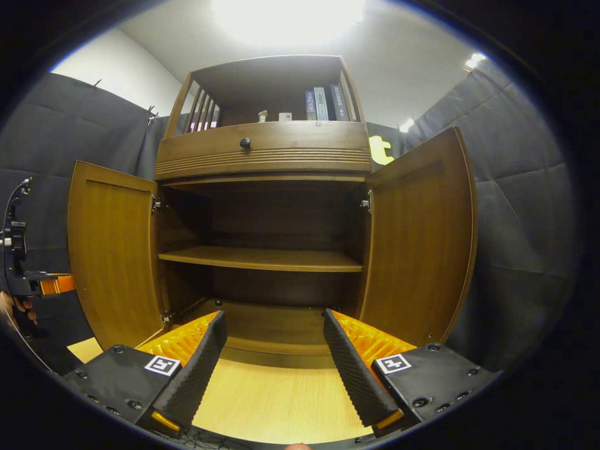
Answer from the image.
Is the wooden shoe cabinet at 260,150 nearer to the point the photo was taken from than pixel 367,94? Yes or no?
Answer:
yes
